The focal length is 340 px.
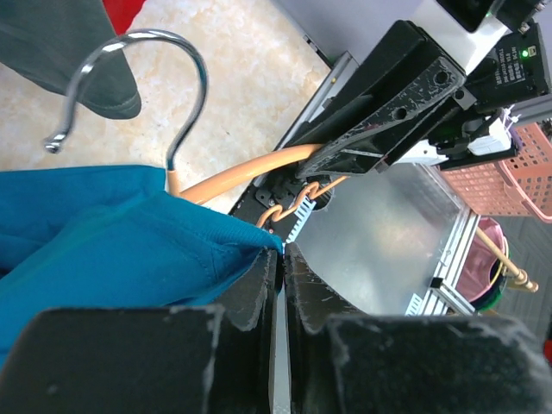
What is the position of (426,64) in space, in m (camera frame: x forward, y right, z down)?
(0.229, 0.100, -0.098)

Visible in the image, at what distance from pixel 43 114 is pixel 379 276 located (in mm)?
679

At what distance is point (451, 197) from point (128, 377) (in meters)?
0.98

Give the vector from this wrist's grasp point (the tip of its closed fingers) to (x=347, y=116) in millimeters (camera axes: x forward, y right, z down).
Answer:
(96, 48, -85)

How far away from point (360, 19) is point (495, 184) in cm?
48.7

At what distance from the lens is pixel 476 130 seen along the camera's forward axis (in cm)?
34.1

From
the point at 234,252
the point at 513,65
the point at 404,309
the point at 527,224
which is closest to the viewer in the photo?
the point at 234,252

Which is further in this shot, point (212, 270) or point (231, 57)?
point (231, 57)

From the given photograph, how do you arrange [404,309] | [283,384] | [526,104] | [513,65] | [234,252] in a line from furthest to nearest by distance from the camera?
1. [404,309]
2. [526,104]
3. [283,384]
4. [513,65]
5. [234,252]

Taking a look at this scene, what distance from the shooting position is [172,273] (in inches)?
5.67

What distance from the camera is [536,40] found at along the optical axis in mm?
248

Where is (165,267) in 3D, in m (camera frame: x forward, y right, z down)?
(0.144, -0.050, 0.026)

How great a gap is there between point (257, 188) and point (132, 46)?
1.018 ft

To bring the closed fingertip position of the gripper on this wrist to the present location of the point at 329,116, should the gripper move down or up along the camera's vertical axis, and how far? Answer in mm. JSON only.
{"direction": "up", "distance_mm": 83}

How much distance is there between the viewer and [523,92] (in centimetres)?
26.0

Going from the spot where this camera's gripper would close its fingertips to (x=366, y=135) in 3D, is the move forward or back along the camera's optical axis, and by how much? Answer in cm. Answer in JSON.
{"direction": "forward", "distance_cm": 8.2}

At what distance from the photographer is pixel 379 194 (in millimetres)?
770

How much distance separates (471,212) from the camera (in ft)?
3.04

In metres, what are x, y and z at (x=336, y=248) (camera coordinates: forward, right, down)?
(0.695, 0.116, 0.085)

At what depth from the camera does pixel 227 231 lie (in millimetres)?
142

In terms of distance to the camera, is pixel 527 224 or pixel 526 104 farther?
pixel 527 224

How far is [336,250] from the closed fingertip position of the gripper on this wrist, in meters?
0.56

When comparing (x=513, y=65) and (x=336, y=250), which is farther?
(x=336, y=250)

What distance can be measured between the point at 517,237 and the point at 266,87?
8.265ft

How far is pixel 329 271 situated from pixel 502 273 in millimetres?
1259

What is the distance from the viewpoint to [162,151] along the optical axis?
547 millimetres

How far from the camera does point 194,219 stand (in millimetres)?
144
